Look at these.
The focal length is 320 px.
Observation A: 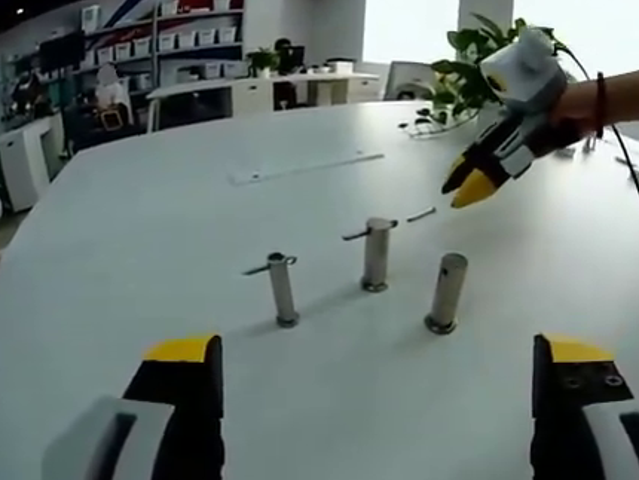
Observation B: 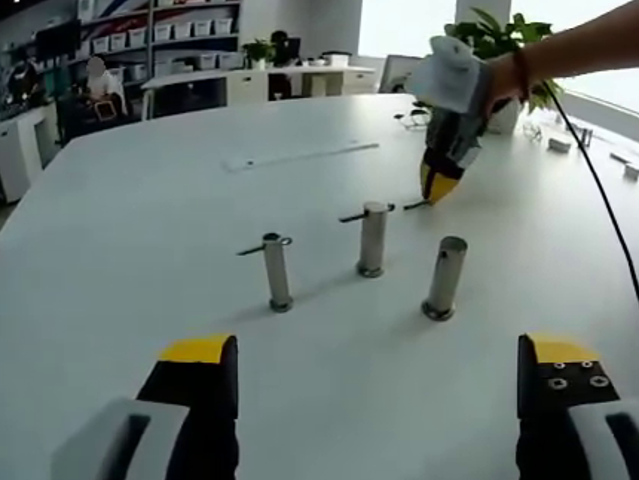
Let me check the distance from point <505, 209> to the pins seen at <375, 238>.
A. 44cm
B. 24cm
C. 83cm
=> B
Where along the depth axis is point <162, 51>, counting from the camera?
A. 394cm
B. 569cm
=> A
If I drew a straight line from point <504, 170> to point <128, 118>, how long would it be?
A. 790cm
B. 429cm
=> B
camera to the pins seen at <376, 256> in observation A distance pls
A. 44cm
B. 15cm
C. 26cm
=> C
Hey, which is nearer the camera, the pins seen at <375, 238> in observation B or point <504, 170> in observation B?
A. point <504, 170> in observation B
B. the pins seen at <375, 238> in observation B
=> B
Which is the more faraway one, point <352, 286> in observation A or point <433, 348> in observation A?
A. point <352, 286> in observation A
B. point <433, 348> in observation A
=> A
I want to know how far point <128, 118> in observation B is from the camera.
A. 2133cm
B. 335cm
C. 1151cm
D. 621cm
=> B
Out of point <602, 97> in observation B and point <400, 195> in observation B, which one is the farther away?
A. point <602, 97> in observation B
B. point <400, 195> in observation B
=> A
